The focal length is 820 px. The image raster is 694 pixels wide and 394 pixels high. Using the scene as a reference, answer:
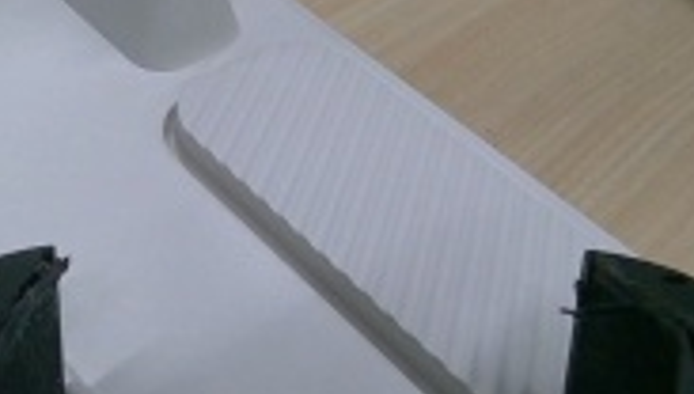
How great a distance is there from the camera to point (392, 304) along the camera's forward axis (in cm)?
10.6

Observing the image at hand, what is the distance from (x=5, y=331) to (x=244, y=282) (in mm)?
42

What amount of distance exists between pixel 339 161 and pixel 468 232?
0.025 meters

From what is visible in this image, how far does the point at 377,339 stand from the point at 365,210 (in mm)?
23

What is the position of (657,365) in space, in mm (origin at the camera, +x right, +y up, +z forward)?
(29, -16, 80)

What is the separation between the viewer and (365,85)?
15.4 cm

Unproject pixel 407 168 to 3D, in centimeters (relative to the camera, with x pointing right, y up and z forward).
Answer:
(0.9, 0.4, 13.3)

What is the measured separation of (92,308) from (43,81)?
0.054m

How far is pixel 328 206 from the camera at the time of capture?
121 mm

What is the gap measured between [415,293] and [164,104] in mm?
63

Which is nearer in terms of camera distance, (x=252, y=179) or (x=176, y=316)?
(x=176, y=316)

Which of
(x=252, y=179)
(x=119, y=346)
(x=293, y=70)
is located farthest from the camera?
(x=293, y=70)

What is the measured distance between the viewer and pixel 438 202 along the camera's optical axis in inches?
4.96

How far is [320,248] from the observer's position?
0.112 meters

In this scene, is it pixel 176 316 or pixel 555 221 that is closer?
pixel 176 316

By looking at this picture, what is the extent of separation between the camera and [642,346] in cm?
8.2

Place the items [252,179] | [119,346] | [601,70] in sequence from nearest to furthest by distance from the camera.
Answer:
[119,346] → [252,179] → [601,70]

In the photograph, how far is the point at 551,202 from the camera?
0.131 meters

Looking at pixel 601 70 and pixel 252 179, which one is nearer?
pixel 252 179

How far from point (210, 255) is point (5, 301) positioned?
0.135ft

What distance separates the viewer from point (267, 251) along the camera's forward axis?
117 mm

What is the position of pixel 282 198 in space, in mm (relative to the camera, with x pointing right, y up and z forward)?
(-10, 0, 121)

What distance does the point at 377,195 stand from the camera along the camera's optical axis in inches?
4.93
